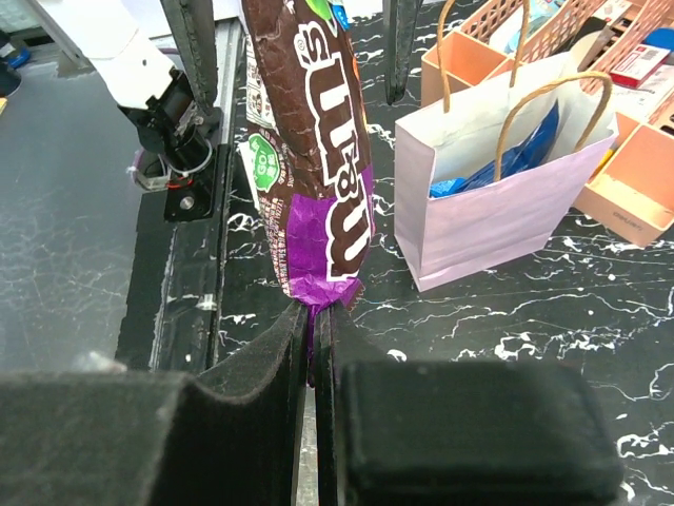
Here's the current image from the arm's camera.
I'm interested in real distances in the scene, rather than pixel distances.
Input: Based on this photo, what's the distance between the spot at pixel (341,290) and the spot at pixel (264,486)? No need to be exact.
Output: 7 centimetres.
Input: please estimate depth for the spot at pixel (264,486)
No need to be exact.
Output: 6 centimetres.
Input: What distance separates the spot at pixel (341,290) from the camera? No need to be exact.
Output: 13 centimetres.
Input: which is nearer, the spot at pixel (612,279) or the spot at pixel (315,228)
Output: The spot at pixel (315,228).
Input: Figure out whether the spot at pixel (549,285) or the spot at pixel (370,26) is nearer the camera.
Output: The spot at pixel (549,285).
Input: Tell me how far into the scene the spot at pixel (569,478) sits, measured from the camera. No need to be exact.
Output: 3 centimetres.
